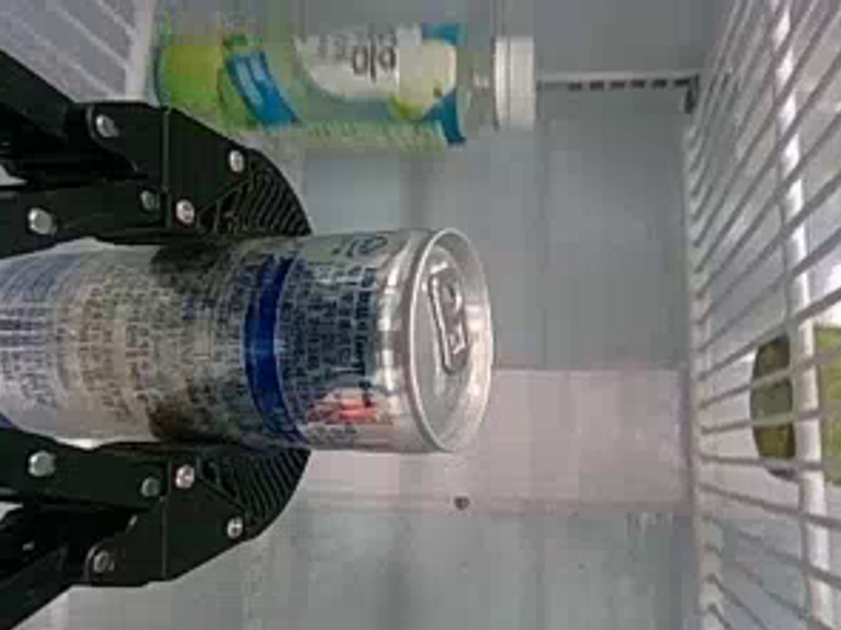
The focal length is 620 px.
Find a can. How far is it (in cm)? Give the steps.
Location: (277, 340)
Endpoints: (243, 243), (243, 443)
Size in pixels = 443 - 243 = 200 px
True size ≈ 4.7 cm
Distance = focal length * true size / size in pixels = 620 * 4.7 / 200 = 14.6 cm
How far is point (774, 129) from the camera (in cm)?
26.4
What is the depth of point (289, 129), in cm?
29.9
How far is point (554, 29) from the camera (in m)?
0.361
